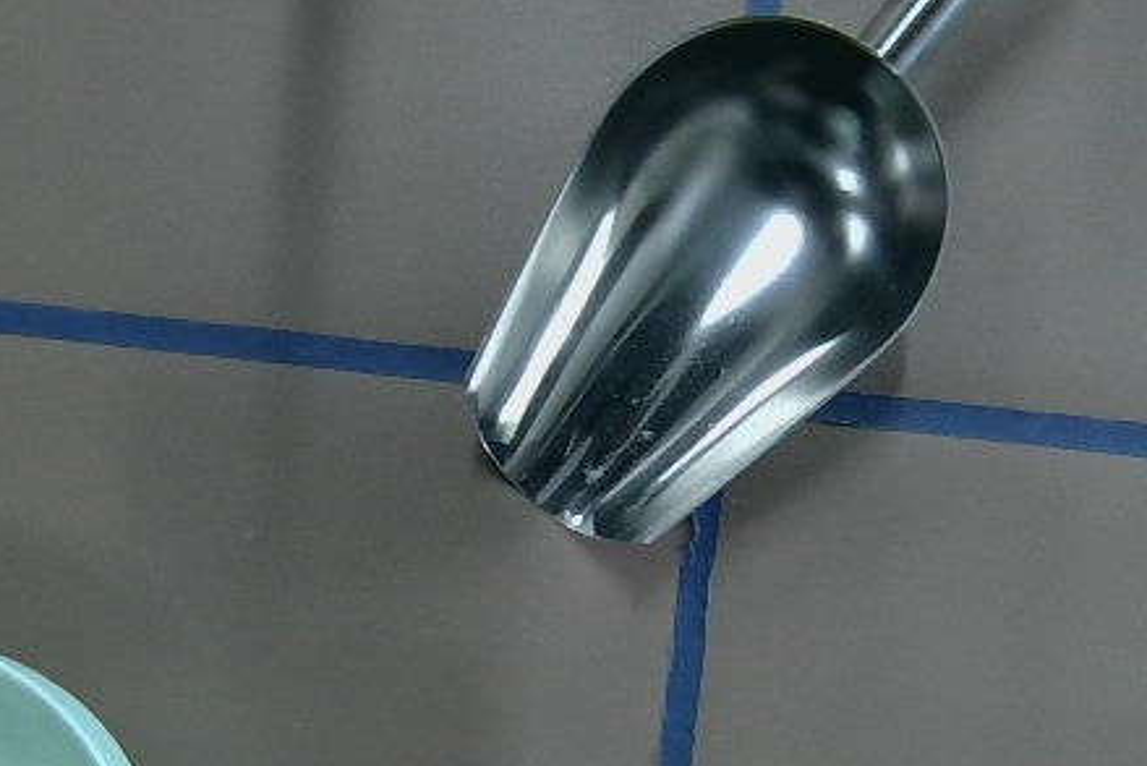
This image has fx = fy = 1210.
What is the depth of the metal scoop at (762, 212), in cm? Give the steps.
Physical size ≈ 9.5 cm
Edges: (604, 122), (915, 300)
Size in pixels = √((915 - 604)² + (300 - 122)²) = 358 px
Depth = focal length · physical size / size in pixels = 1210 · 9.5 / 358 = 32.1 cm
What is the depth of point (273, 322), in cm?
36.0
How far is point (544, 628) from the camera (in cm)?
35.7
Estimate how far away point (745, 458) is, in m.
0.330
